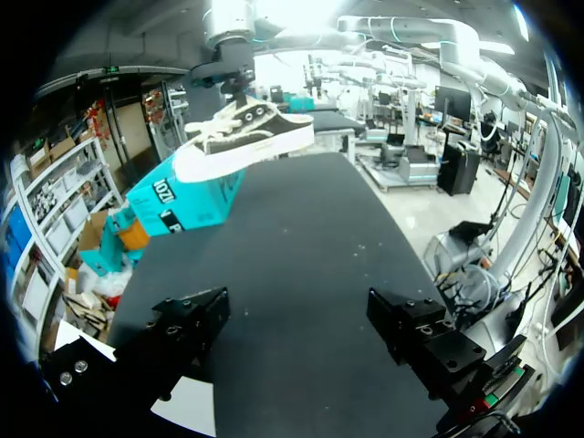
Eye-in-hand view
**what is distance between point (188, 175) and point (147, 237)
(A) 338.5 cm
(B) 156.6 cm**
(B)

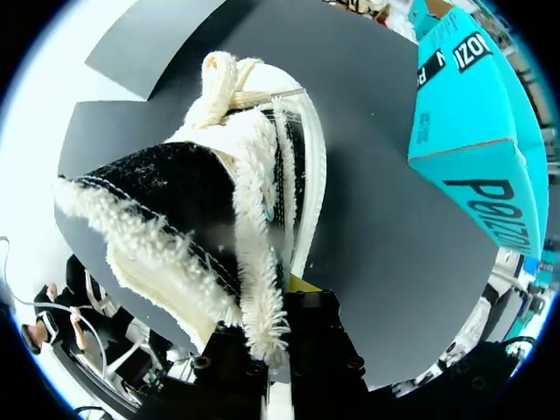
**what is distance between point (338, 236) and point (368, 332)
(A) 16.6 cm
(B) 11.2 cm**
(A)

